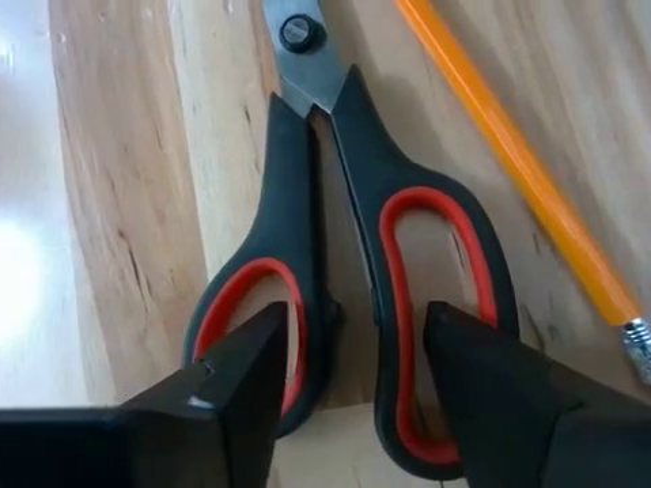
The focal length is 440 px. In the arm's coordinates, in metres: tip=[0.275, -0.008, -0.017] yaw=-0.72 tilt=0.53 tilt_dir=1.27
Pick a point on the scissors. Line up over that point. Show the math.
Scissors: at (388, 192)
Going straight down, the gripper lands at: (368, 325)
Offset right in the image ≈ 0.007 m
Offset up in the image ≈ 0.031 m
Image right, in the arm's axes = (cos(yaw), sin(yaw)) = (cos(-0.72), sin(-0.72)) = (0.752, -0.659)
Image up, in the arm's axes = (-sin(yaw), cos(yaw)) = (0.659, 0.752)
Move = offset right · image right + offset up · image up = 0.007 · (0.752, -0.659) + 0.031 · (0.659, 0.752) = (0.026, 0.019) m
New position = tip + move = (0.275, -0.008) + (0.026, 0.019) = (0.301, 0.011) m
Distance to move = √(0.026² + 0.019²) = 0.032 m
Lined up already (within 0.02 m)? 0.032 ≥ 0.02, so no
